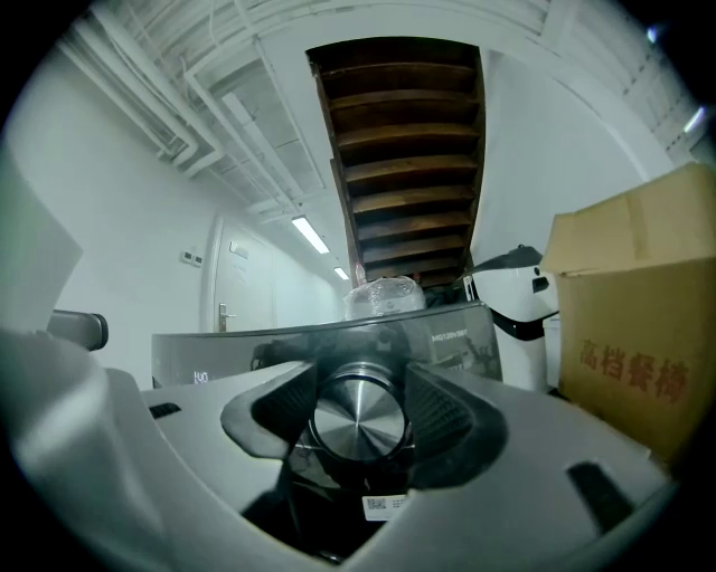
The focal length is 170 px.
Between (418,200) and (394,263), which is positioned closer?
(418,200)

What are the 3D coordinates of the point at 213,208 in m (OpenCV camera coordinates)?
(-1.489, -0.766, 1.313)

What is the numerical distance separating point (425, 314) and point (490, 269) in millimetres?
1014

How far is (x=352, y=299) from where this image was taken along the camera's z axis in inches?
41.28

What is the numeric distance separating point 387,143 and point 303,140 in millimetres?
712

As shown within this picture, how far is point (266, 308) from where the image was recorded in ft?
6.654

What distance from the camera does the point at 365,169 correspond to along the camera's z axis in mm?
1202

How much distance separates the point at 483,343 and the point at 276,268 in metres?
2.657

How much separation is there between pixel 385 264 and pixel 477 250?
3.483 feet

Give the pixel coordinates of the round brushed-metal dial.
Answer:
(358,422)

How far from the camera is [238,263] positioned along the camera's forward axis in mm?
1650

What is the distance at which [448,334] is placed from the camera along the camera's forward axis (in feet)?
0.347

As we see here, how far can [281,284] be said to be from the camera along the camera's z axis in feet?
8.044

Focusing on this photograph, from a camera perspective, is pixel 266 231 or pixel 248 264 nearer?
pixel 248 264

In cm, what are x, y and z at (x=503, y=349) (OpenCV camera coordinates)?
(77.8, 35.5, 71.1)

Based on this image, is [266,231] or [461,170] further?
[266,231]

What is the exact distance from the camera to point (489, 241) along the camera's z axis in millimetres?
1405

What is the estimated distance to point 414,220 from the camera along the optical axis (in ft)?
5.041
